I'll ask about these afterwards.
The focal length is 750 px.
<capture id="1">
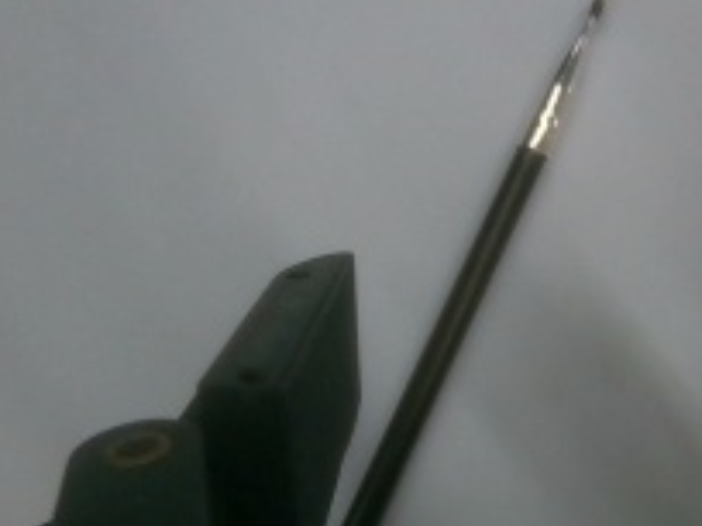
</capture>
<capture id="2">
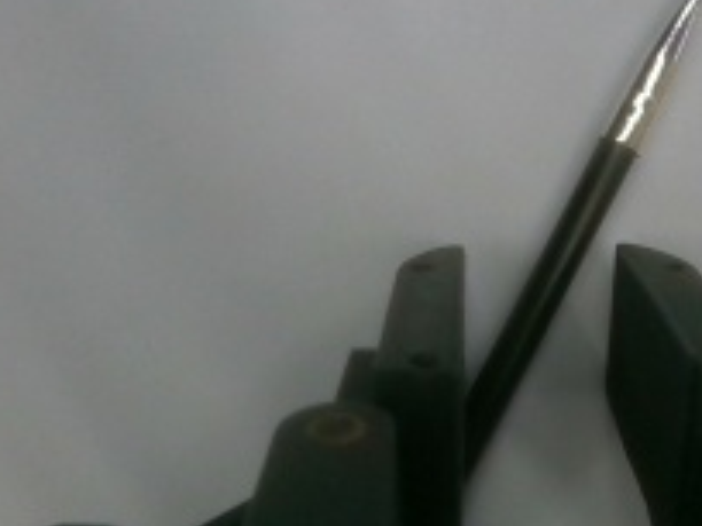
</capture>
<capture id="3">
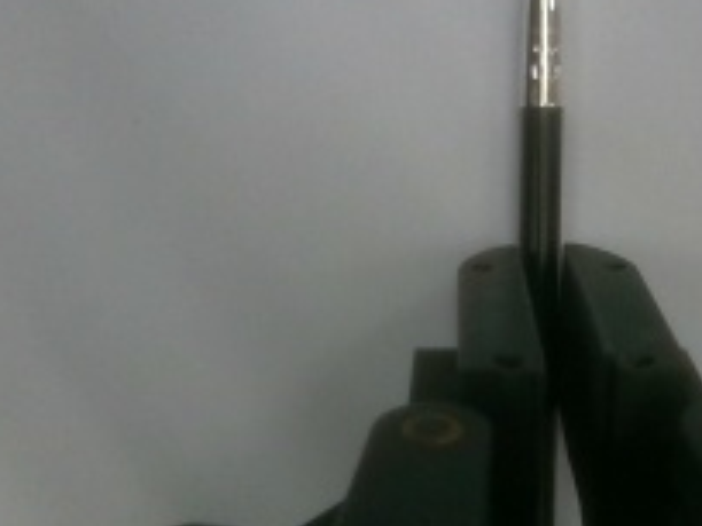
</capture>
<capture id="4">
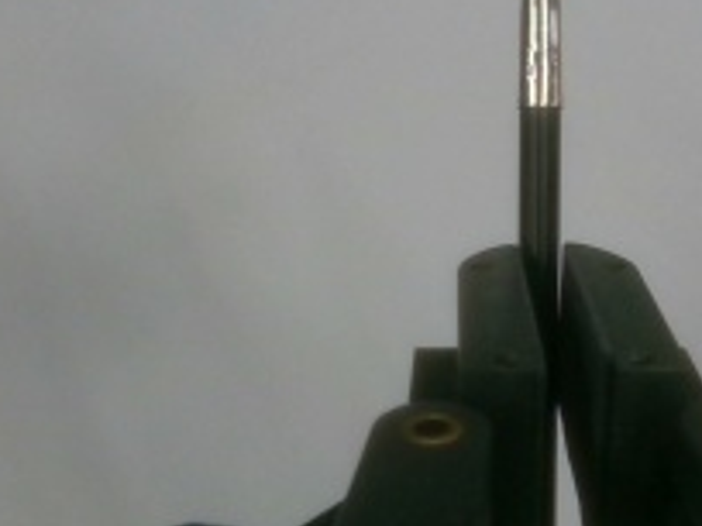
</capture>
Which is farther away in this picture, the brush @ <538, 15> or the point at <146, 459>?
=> the point at <146, 459>
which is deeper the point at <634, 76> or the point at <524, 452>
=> the point at <634, 76>
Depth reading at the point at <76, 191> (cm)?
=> 28.0 centimeters
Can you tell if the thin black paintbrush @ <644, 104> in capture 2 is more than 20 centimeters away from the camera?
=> no
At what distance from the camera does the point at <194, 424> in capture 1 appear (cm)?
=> 7.1 centimeters
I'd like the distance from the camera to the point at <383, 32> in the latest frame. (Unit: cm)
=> 28.3 centimeters
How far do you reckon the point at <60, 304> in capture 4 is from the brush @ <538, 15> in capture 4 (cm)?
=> 21.0 centimeters
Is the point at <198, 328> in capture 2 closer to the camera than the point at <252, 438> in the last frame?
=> yes
